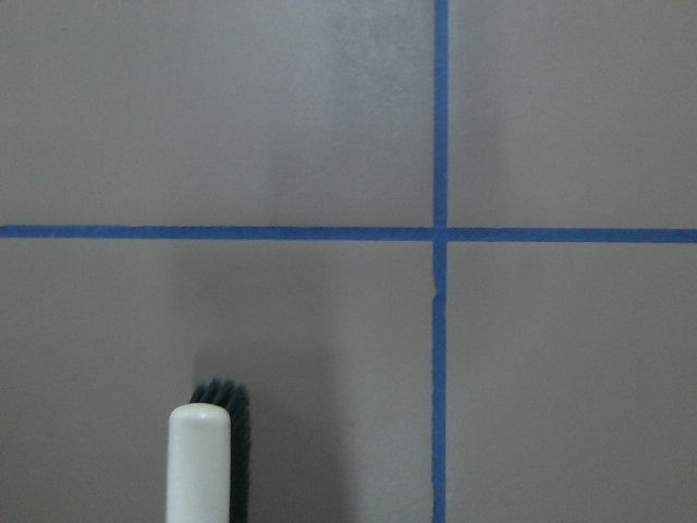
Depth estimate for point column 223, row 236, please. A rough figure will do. I'd estimate 37 centimetres.
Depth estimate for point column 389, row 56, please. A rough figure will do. I'd estimate 37 centimetres.
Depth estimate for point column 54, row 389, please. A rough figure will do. I'd estimate 38 centimetres.
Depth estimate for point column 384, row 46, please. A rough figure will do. I'd estimate 37 centimetres.
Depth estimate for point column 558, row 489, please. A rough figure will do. I'd estimate 35 centimetres.
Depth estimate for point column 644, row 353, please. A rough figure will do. I'd estimate 35 centimetres.
